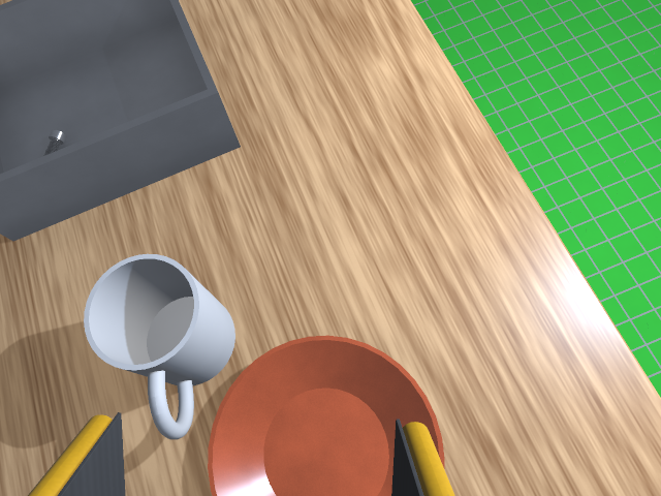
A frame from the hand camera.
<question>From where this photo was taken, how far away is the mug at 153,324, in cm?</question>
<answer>~38.1 centimetres</answer>
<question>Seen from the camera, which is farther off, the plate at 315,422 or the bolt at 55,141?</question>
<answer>the bolt</answer>
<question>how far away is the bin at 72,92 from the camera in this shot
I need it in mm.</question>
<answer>~460 millimetres</answer>
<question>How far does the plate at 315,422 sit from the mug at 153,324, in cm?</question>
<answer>~13.8 centimetres</answer>
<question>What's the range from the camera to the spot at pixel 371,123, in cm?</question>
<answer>~43.4 centimetres</answer>
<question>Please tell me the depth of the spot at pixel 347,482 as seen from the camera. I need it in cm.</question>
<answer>~33.8 centimetres</answer>
